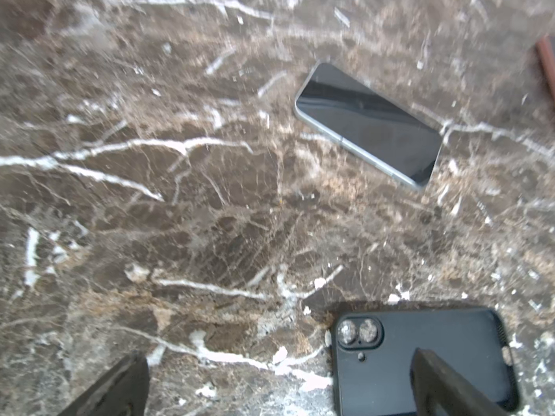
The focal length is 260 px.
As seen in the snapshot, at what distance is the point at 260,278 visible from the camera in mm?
206

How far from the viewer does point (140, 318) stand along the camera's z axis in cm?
18.4

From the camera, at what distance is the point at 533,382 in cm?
21.1

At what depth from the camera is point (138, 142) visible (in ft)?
0.74

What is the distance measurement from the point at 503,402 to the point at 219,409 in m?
0.22

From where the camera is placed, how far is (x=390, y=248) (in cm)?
23.0

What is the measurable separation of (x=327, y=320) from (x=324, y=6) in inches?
12.60

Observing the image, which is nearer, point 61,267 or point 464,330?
point 61,267

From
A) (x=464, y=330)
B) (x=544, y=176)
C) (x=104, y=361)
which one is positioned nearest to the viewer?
(x=104, y=361)

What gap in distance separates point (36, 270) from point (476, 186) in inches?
15.10

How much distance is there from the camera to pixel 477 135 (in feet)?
0.94

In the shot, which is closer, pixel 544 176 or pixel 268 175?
pixel 268 175

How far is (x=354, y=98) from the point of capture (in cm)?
26.6

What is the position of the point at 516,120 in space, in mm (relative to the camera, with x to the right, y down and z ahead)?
(274, -94, 304)

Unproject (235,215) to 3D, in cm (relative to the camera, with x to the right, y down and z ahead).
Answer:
(-3.5, 0.6, 21.9)

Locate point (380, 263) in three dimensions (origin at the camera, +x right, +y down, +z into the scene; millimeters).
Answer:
(88, 45, 224)

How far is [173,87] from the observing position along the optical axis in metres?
0.25

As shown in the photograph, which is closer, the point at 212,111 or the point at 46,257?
the point at 46,257

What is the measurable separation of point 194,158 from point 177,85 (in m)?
0.07

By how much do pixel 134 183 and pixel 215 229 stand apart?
0.07 meters

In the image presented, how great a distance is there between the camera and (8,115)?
0.22 metres

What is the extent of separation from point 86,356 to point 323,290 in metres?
0.17

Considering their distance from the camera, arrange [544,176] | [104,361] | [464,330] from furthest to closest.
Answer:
[544,176]
[464,330]
[104,361]
